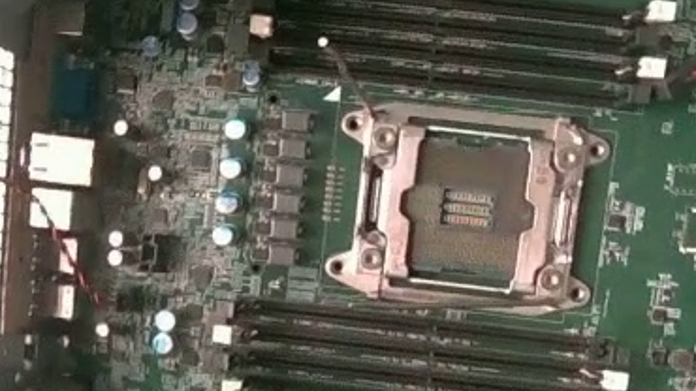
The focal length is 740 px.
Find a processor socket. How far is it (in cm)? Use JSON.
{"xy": [469, 196], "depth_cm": 28.6}
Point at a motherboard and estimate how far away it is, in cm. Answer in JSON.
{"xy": [435, 252], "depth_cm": 28.8}
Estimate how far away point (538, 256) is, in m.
0.28
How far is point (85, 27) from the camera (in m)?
0.27
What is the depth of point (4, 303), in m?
0.27
